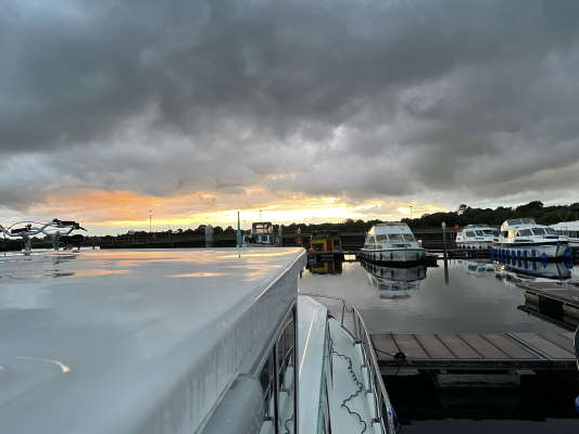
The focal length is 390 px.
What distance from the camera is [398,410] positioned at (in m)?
8.74

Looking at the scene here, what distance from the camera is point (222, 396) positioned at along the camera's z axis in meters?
0.89

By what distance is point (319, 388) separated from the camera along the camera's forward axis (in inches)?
181

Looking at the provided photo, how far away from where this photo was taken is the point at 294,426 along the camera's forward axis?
240 cm

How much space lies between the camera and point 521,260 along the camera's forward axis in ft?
122

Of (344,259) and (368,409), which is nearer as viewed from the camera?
(368,409)

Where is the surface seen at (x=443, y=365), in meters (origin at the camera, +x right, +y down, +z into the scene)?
(3.49, 3.37, 8.97)

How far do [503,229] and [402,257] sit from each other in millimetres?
14684

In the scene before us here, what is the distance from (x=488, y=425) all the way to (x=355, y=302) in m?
12.8

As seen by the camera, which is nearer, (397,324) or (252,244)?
(397,324)

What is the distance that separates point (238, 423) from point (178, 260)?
304 cm

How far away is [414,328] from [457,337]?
14.7 ft

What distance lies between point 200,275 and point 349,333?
6.82m

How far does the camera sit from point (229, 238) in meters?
76.7

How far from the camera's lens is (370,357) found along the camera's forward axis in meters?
6.43

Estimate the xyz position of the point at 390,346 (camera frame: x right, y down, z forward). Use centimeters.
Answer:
(258, 332, 1007)

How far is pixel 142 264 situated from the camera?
11.3 feet

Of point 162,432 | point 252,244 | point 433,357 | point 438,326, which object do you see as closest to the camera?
point 162,432

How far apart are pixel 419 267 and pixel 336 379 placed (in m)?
31.8

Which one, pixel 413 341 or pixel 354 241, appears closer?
pixel 413 341

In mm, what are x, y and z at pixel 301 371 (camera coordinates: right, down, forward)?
(153, 2008, 5085)

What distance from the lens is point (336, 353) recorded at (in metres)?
7.32

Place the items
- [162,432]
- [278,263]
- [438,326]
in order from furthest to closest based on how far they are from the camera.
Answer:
[438,326]
[278,263]
[162,432]
